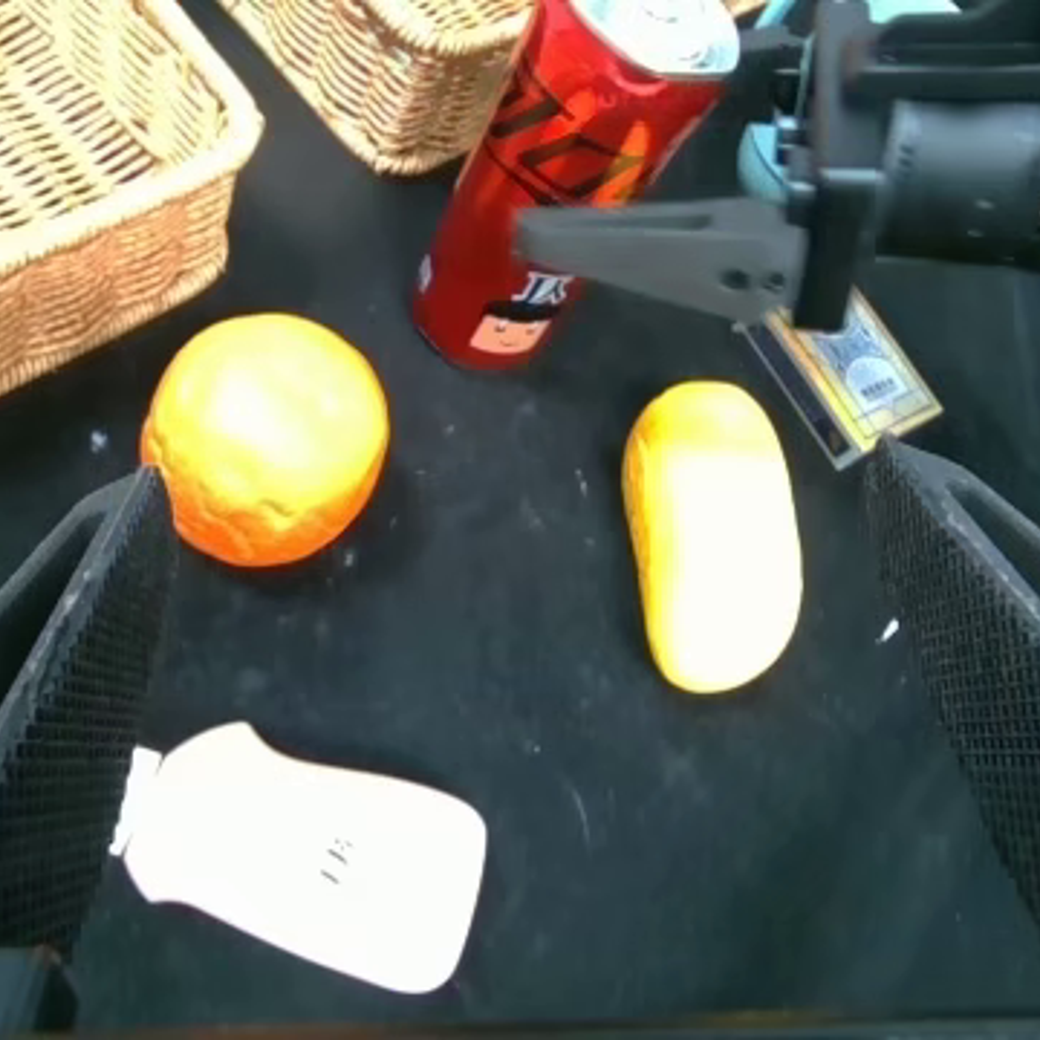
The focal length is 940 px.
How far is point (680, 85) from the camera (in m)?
0.252
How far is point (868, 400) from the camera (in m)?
0.416
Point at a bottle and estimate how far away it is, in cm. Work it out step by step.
Pixel: (307, 850)
Opposite edges: (268, 942), (330, 765)
Apparent size = sqrt((330 - 268)^2 + (942 - 765)^2) = 188 px
Real size ≈ 4.8 cm
Depth = focal length * real size / apparent size = 940 * 4.8 / 188 = 24.0 cm
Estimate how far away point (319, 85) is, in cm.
38.9
